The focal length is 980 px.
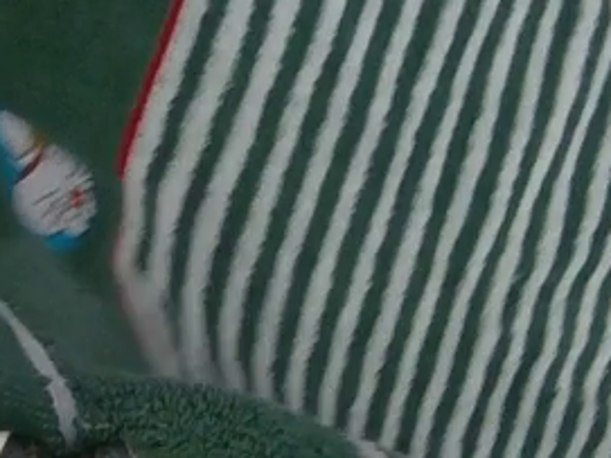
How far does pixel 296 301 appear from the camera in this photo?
34.8 centimetres

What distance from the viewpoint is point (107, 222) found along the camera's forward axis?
309 mm

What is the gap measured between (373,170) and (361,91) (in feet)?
0.09

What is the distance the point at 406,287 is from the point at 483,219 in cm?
4.5

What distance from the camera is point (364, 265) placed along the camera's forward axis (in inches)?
14.37

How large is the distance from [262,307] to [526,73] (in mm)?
149

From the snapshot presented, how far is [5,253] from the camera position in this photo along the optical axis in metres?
0.28

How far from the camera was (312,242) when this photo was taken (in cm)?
35.2

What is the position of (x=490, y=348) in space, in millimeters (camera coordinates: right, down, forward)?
(68, 47, 395)

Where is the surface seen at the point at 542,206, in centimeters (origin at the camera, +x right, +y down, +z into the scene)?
(9.0, -0.7, 41.6)

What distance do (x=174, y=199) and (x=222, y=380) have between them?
6.3 cm

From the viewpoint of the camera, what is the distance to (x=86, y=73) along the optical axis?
0.31 meters

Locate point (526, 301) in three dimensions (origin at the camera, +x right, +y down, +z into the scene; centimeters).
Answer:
(8.4, 2.9, 40.9)

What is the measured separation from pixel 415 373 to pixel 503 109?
0.11 m

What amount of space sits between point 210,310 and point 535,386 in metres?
0.15

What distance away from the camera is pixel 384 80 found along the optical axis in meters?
0.37

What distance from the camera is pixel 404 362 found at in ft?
1.23

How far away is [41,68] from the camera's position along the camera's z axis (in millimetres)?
297
